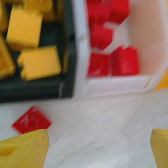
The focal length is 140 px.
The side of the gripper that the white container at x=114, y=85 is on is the right.
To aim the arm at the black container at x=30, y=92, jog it 7 centimetres to the left and 0 centimetres up.
